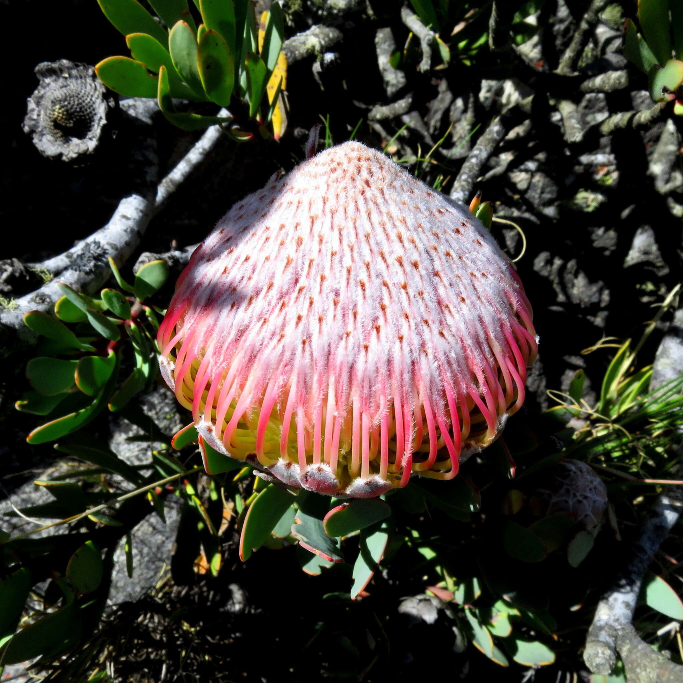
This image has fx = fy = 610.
Prompt: Compare the green leaf at pixel (73, 417) with the hairy floral cone: which one is closer to the camera?
Response: The hairy floral cone

Prompt: Please work out how wide the hairy floral cone is. Answer in inches.
Response: 3.6 inches

Prompt: How far is the green leaf at pixel (73, 417) to the hairy floral cone at pixel (350, 330)? Answer in inches.
Response: 3.7 inches

